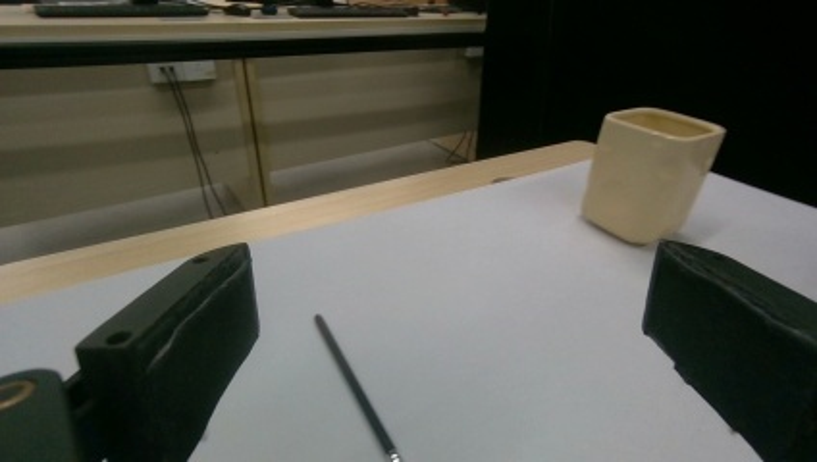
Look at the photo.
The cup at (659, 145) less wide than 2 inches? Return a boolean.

false

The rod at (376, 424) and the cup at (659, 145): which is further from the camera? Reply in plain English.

Between the cup at (659, 145) and the rod at (376, 424), the one that lies farther from the camera is the cup.

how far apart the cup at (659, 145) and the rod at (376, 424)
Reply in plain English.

Measured in 3D, the distance from the cup at (659, 145) to the rod at (376, 424) is 30.9 centimeters.

